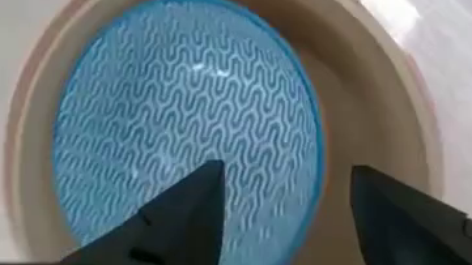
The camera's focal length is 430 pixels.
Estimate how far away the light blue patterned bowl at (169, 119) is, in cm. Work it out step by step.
Actual size ≈ 12.3 cm
Edge pixels: (67, 82), (318, 198)
Size in pixels = √((318 - 67)² + (198 - 82)²) = 277 px
Depth = focal length × actual size / size in pixels = 430 × 12.3 / 277 = 19.1 cm
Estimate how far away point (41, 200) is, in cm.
19.4
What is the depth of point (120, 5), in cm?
19.2
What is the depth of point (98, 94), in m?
0.191
